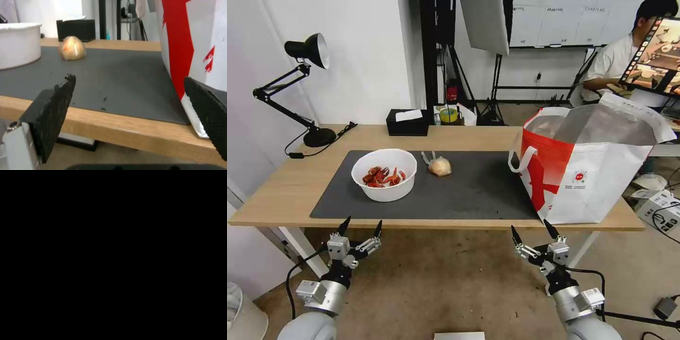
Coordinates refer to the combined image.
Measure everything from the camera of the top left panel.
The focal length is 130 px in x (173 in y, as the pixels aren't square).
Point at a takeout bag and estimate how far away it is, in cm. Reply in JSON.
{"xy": [204, 37], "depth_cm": 15.9}
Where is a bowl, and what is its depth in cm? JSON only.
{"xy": [15, 45], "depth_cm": 38.0}
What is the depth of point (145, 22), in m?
2.848
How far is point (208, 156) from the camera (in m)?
0.187
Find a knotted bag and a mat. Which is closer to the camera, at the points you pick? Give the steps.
Knotted bag: at (72, 48), depth ≈ 44.6 cm
Mat: at (119, 74), depth ≈ 37.1 cm
Depths: 37.1 < 44.6
Closer to the camera: mat
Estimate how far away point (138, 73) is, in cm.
37.0
